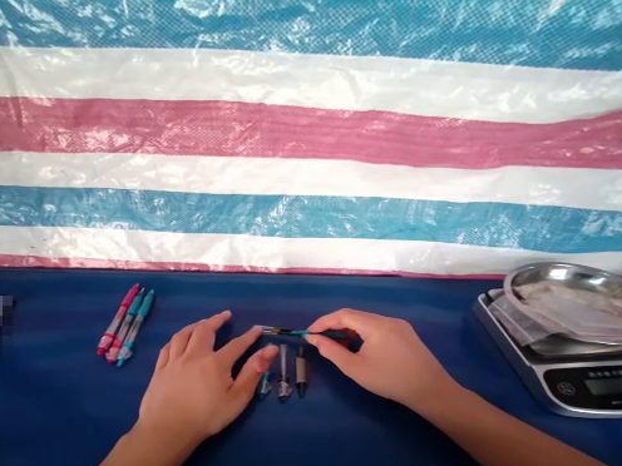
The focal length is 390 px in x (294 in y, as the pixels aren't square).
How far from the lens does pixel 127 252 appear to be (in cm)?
53.7

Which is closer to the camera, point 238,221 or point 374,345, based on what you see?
point 374,345

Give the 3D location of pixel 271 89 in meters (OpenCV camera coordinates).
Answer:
(-0.041, -0.180, 0.423)

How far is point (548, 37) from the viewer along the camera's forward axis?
0.39 metres

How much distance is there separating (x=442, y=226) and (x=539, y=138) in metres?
0.15

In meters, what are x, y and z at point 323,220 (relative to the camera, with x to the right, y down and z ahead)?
(0.015, -0.018, 0.528)

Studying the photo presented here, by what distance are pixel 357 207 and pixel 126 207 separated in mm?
300

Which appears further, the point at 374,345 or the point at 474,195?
the point at 474,195

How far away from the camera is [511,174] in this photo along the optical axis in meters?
0.49

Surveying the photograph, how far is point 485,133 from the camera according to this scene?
436mm

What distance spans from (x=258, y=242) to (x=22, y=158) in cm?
30.9

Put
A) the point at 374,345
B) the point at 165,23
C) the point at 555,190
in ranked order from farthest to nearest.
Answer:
the point at 555,190 > the point at 165,23 > the point at 374,345

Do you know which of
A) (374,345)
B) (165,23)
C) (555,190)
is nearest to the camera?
(374,345)

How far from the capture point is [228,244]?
0.54 meters

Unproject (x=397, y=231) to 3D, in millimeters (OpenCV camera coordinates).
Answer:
(111, 1, 540)

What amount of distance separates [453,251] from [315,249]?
0.18 m

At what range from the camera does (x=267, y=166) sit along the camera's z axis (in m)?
0.49

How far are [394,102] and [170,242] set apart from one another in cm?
34.6

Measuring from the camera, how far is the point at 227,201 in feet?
1.67

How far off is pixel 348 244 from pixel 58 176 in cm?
38.5

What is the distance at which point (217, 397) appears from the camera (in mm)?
306

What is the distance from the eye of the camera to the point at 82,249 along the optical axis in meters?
0.53

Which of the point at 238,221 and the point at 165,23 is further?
the point at 238,221
